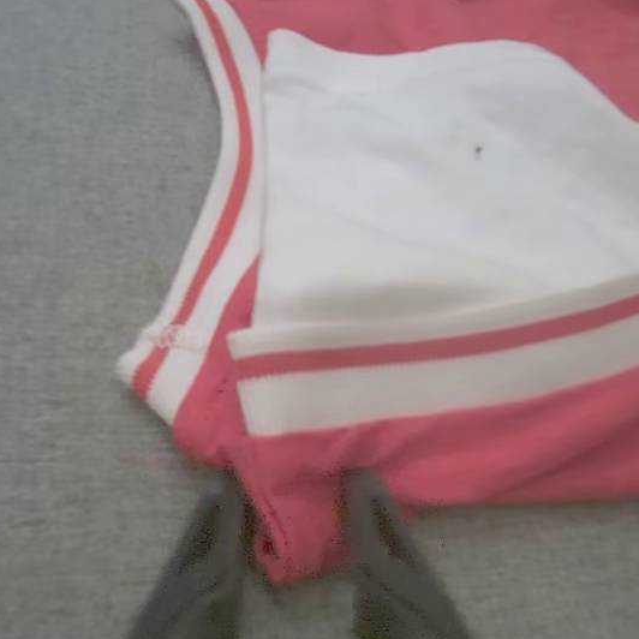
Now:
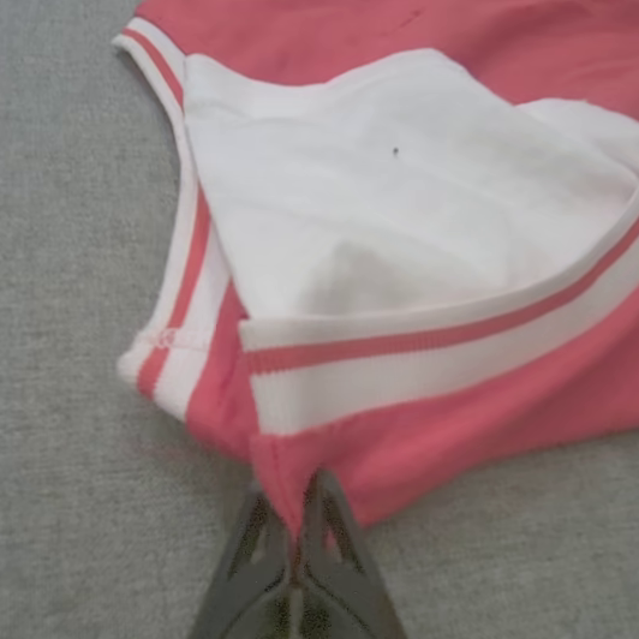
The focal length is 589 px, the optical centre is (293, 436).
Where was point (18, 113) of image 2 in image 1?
[47, 132]
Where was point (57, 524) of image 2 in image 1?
out of view
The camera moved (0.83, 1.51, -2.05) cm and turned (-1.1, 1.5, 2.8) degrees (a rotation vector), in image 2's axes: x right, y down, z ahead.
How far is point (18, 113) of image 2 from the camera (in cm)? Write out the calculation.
Same point in image 1: (47, 132)
Lens distortion: too large to triangulate
Depth ≈ 15.7 cm
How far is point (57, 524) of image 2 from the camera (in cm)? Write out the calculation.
Same point in image 1: out of view, so can't triangulate
Depth ≈ 10.4 cm
